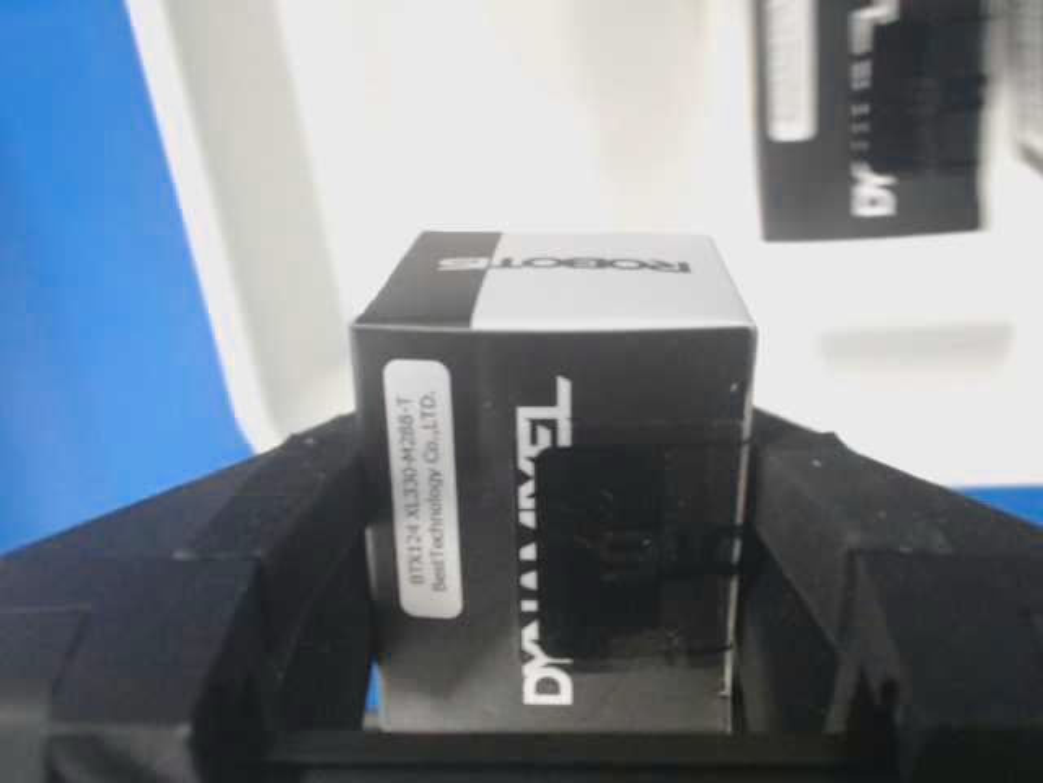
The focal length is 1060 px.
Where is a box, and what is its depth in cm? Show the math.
Location: (551, 384)
Edge pixels: (369, 481), (744, 483)
Span in the image = √((744 − 369)² + (483 − 481)²) = 375 px
True span ≈ 4.4 cm
Distance from the camera = focal length × true span / span in the image = 1060 × 4.4 / 375 = 12.4 cm
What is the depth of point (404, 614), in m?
0.13
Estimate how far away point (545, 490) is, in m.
0.12
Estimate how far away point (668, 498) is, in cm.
12.3
